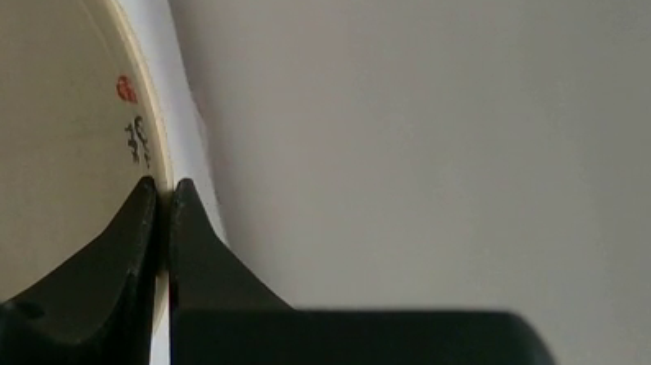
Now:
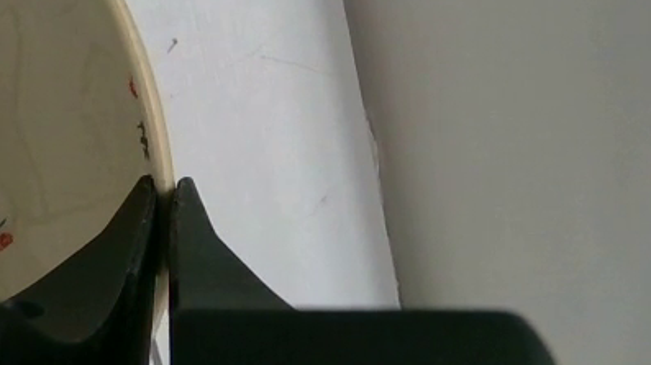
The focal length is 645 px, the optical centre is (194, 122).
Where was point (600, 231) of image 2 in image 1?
[371, 181]
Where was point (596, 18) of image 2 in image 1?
[351, 11]
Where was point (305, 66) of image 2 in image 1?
hidden
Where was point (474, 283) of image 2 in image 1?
[287, 238]
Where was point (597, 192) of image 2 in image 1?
[366, 150]
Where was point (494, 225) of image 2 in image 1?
[297, 186]
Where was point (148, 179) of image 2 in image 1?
on the gripper
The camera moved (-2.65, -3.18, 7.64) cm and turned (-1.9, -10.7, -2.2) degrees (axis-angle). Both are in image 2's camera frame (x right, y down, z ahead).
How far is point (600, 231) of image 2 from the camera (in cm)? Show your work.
Match in image 1: (371, 181)
Lens distortion: too large to triangulate
Depth by eye ≈ 41.1 cm
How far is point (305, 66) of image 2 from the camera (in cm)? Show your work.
Match in image 1: hidden, so can't triangulate
Depth by eye ≈ 46.0 cm
